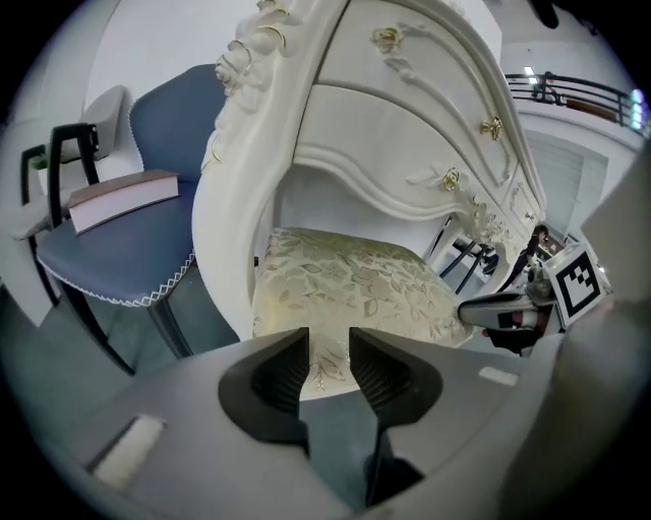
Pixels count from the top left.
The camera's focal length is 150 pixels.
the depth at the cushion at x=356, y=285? It's 13.0 cm away.
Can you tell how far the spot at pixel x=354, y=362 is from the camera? Depth: 7.1 cm.
